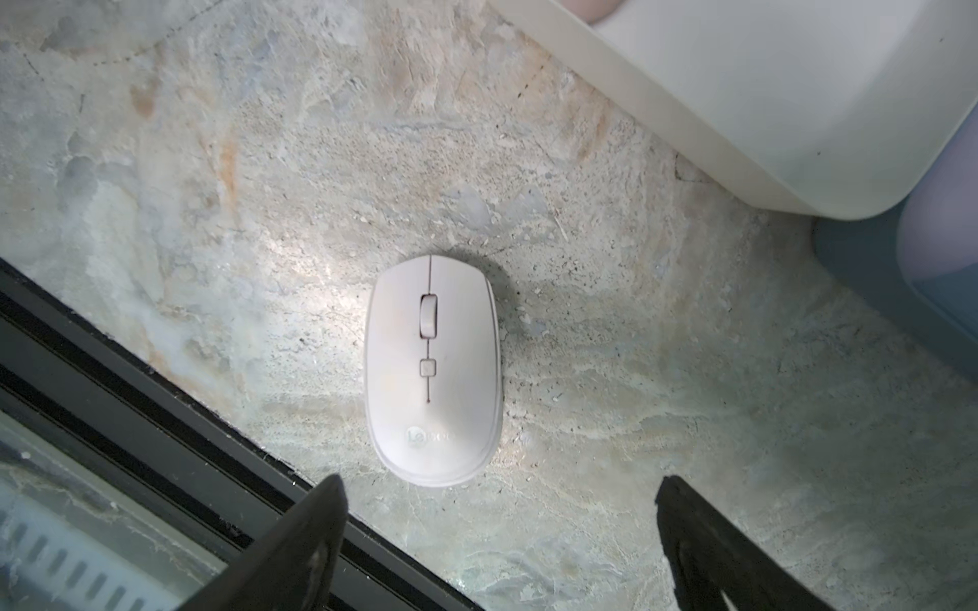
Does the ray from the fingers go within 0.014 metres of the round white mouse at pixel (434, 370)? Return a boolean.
False
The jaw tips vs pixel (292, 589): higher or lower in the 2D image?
Higher
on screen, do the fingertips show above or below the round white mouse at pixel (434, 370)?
Below
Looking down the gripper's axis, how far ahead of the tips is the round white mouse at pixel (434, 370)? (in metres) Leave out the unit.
0.050
